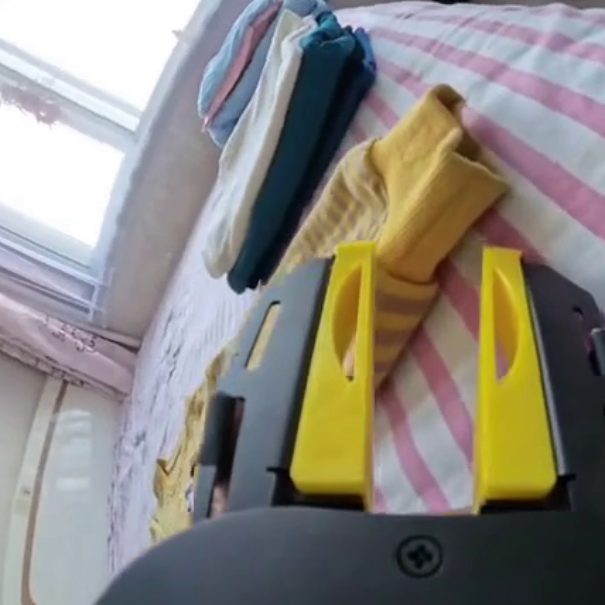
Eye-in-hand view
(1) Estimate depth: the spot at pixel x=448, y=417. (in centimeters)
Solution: 18.2 centimeters
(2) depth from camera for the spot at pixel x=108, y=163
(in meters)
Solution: 2.623 meters
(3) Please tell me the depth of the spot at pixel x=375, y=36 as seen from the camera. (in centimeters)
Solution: 49.9 centimeters
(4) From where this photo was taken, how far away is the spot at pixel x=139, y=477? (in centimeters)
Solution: 151.8 centimeters
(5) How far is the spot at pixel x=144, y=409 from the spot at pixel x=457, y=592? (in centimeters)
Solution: 198.2 centimeters
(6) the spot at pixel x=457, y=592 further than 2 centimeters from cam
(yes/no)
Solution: yes
